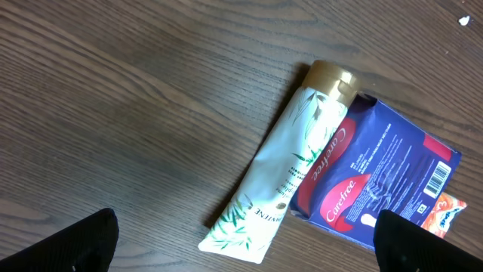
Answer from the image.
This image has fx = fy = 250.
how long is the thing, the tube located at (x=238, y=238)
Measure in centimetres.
About 20.7 cm

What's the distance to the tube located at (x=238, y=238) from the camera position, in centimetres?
About 23.6 cm

